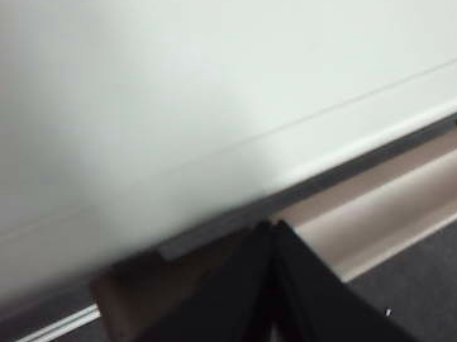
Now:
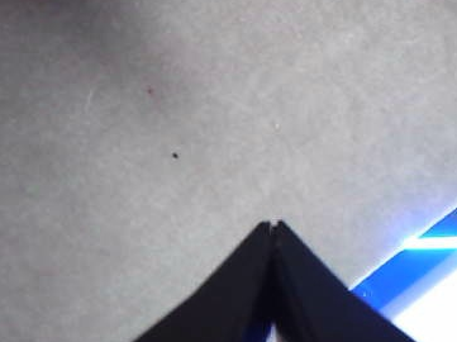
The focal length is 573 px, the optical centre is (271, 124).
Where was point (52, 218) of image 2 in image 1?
out of view
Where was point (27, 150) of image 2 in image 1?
out of view
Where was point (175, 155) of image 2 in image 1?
out of view
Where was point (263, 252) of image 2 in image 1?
on the gripper
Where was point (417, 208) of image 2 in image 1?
out of view
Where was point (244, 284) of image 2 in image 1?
on the gripper
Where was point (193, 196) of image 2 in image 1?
out of view
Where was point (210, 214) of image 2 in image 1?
out of view
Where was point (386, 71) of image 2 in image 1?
out of view
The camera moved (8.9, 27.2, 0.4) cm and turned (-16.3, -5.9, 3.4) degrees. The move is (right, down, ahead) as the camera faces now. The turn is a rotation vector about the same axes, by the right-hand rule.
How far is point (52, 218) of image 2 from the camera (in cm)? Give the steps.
In image 1: out of view, so can't triangulate
Depth ≈ 28.7 cm
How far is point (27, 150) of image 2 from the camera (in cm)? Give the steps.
In image 1: out of view, so can't triangulate
Depth ≈ 28.8 cm
